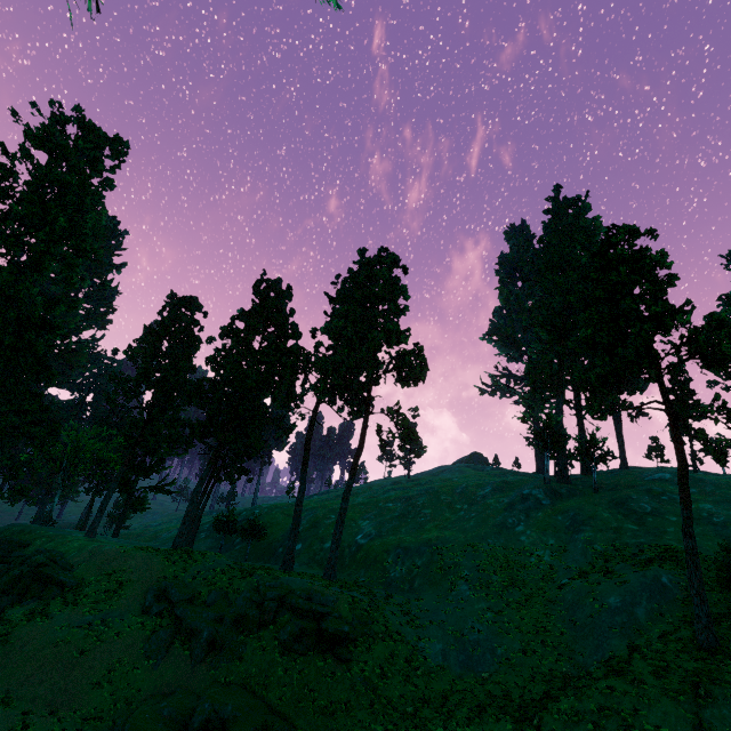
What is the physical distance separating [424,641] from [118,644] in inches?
744

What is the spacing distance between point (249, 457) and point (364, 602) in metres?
24.3

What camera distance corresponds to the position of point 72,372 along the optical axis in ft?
236

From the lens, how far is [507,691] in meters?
19.8

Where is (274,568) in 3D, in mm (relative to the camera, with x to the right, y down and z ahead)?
(-8587, 19171, 34562)

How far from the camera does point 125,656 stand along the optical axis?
70.9ft

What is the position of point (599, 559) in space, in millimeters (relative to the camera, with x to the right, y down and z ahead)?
(18403, 15253, 28797)

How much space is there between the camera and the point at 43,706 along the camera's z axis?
1891 cm

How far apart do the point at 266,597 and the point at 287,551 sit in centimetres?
1111

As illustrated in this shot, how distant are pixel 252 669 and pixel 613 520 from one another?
107 ft

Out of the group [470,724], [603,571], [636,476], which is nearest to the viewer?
[470,724]

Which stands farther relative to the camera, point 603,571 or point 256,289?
point 256,289

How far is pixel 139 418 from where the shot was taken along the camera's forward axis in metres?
53.2

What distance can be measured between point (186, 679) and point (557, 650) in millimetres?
21856

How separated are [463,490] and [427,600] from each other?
23.5 m

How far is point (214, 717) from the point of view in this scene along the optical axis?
17.9 metres

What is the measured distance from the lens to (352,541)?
1613 inches

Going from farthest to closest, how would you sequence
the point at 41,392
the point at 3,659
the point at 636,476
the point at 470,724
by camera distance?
the point at 636,476, the point at 41,392, the point at 3,659, the point at 470,724

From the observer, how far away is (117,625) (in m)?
23.2

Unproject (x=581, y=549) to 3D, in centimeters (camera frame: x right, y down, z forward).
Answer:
(1800, 1534, 3039)

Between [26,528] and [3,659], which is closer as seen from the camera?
[3,659]

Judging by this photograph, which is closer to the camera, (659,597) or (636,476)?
(659,597)

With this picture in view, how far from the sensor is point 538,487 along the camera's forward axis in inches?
1720
